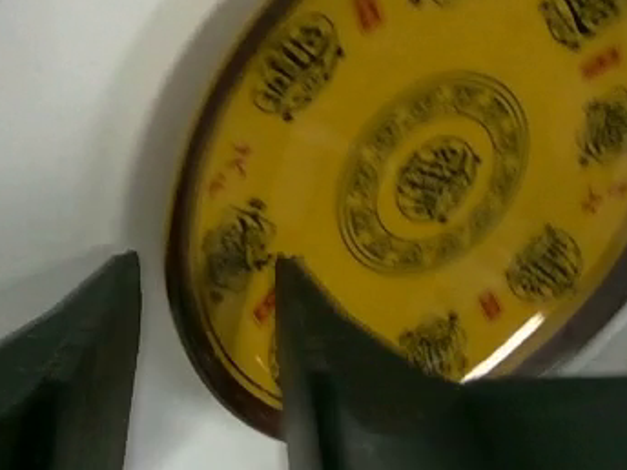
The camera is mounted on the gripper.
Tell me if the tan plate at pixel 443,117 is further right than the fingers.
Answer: Yes
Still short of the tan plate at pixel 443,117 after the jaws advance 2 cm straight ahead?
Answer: Yes
